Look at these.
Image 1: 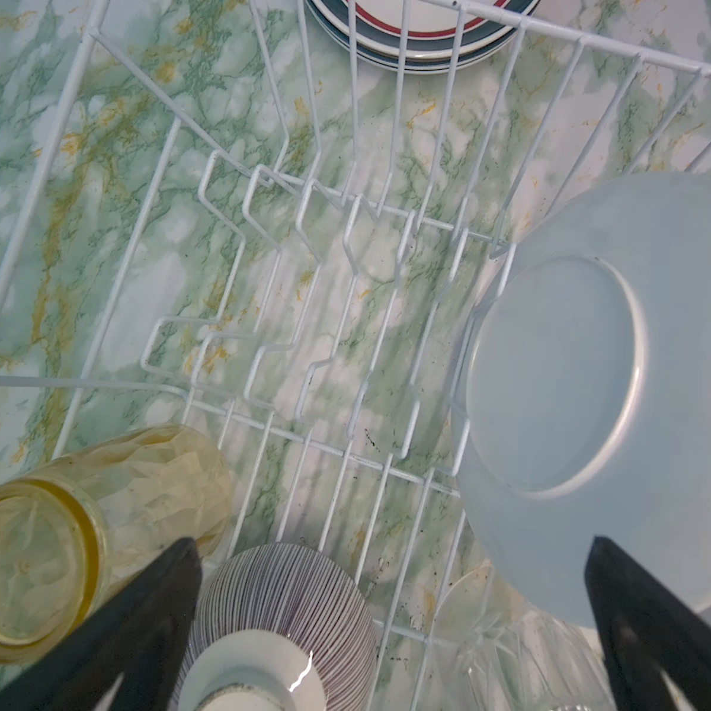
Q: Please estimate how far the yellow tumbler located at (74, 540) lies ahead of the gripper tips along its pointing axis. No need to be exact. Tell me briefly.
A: Roughly 4 centimetres.
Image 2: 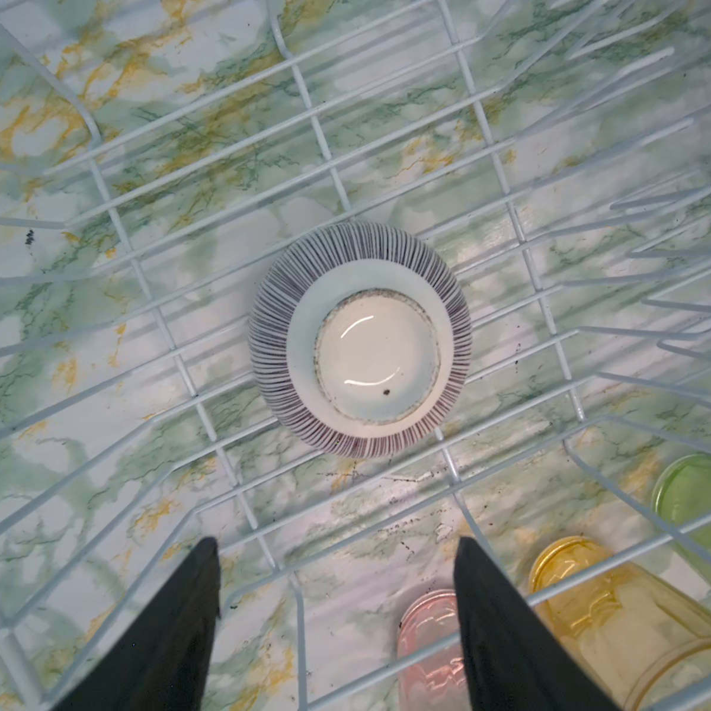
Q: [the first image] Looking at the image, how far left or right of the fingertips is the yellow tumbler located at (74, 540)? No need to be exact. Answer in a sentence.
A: That's 12 centimetres left.
